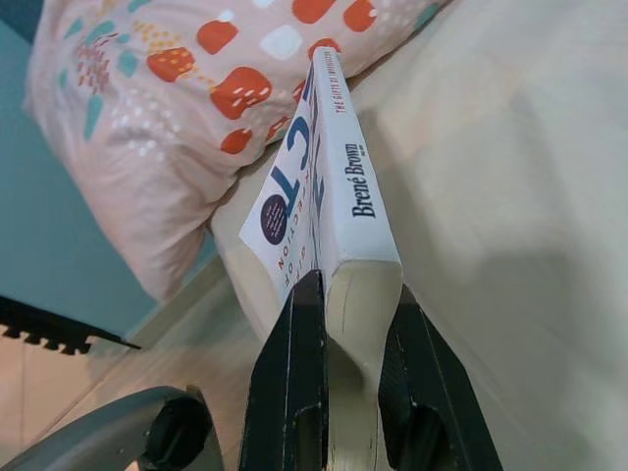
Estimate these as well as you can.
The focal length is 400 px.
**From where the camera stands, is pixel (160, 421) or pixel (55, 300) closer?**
Pixel (160, 421).

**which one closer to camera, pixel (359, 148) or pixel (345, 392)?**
Pixel (345, 392).

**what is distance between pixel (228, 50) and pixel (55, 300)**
76.0 centimeters.

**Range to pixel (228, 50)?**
31.5 centimeters.

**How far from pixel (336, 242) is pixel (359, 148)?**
4.6 centimeters.

